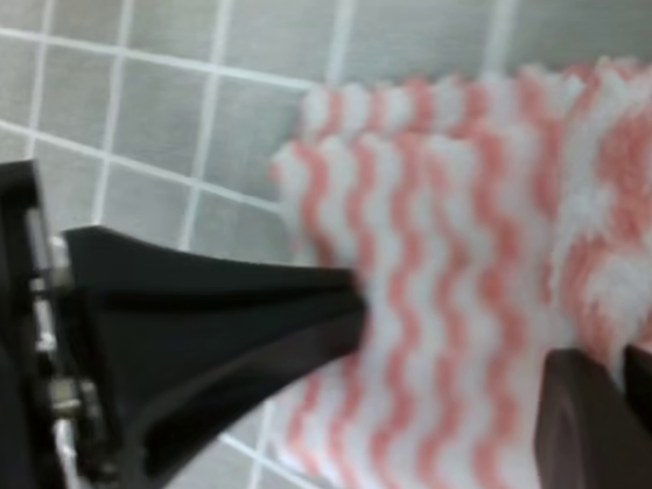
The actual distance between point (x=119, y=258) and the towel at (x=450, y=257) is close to 7.5 cm.
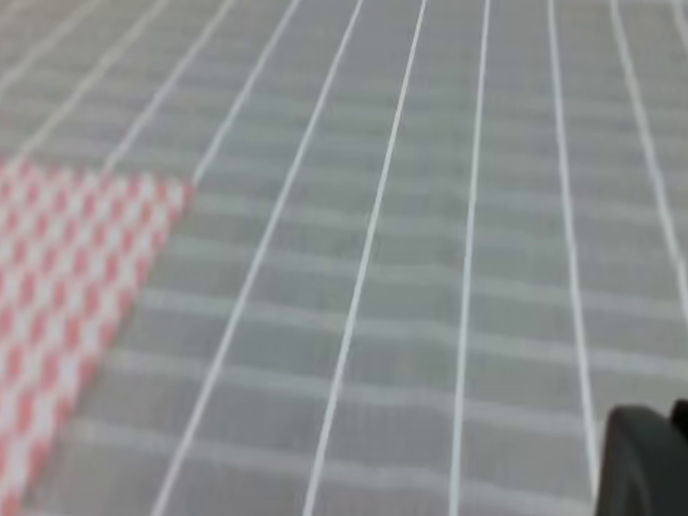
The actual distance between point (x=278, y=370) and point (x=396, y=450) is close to 5.5 cm.
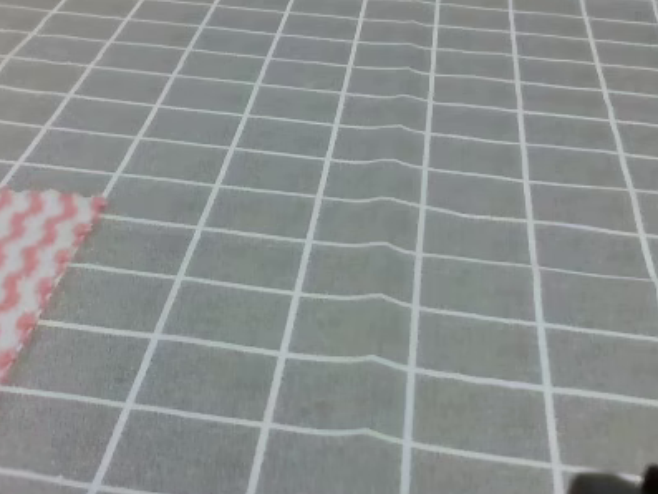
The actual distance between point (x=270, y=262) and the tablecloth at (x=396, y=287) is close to 4.9 cm.
